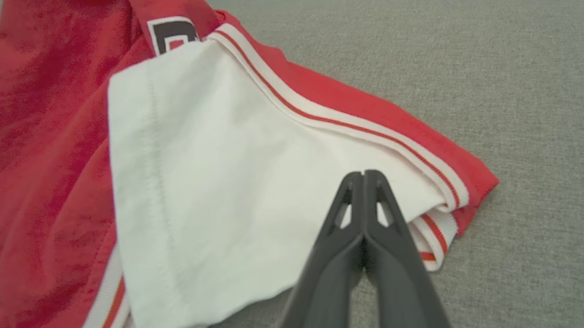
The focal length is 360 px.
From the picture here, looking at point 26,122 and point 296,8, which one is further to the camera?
point 296,8

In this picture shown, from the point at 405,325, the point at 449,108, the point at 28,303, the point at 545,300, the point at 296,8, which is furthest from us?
the point at 296,8

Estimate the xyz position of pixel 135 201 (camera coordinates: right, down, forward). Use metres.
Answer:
(-0.060, 0.015, 0.149)

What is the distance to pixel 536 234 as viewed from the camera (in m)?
0.139

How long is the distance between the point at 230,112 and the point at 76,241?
81 mm

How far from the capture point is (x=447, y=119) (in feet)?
0.620

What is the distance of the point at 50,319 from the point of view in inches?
6.16

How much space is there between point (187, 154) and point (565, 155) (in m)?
0.177

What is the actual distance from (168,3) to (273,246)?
130 millimetres

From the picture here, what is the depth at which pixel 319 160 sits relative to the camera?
0.161 metres

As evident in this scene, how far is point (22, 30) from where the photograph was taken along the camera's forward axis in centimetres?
19.4

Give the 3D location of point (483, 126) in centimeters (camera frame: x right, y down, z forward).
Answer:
(10.4, -2.0, 18.0)

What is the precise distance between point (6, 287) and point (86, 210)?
1.67 inches

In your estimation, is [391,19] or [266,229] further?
[391,19]

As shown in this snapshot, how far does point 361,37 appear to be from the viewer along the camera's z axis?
0.882ft

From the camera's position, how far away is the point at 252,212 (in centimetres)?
15.3

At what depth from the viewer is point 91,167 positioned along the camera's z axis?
0.167 meters

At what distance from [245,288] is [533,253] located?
0.385 ft

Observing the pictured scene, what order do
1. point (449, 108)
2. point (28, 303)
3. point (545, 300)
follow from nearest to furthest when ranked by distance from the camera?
point (545, 300)
point (28, 303)
point (449, 108)

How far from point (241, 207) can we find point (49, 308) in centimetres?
8.4

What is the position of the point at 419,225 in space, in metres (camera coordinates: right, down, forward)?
(0.052, 0.025, 0.141)

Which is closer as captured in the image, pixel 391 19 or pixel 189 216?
pixel 189 216

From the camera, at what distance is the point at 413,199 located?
136 mm
